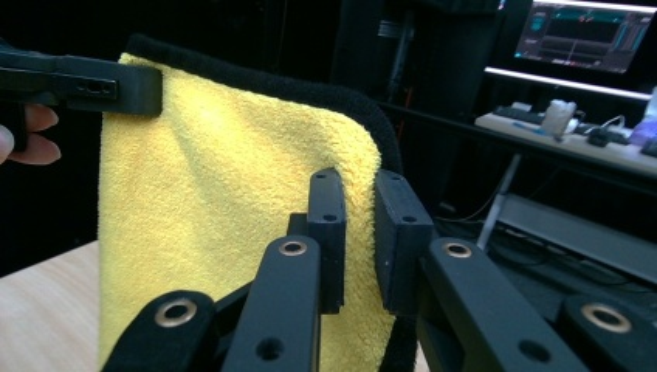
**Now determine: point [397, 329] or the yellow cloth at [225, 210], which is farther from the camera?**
The yellow cloth at [225, 210] is further.

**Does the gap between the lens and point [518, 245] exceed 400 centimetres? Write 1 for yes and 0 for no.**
0

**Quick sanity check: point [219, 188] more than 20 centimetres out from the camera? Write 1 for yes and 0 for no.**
0

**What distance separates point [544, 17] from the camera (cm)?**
The camera is 129.0 centimetres from point [544, 17].

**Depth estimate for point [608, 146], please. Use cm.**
About 105.4 centimetres.

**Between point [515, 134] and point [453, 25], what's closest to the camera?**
Point [515, 134] is closer.

